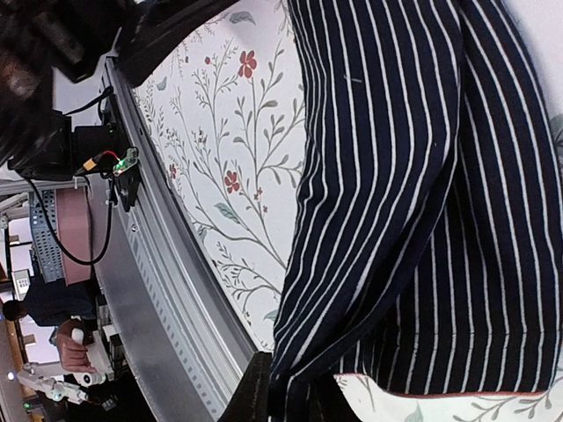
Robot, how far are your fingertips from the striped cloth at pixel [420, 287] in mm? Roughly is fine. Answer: approx. 58 millimetres
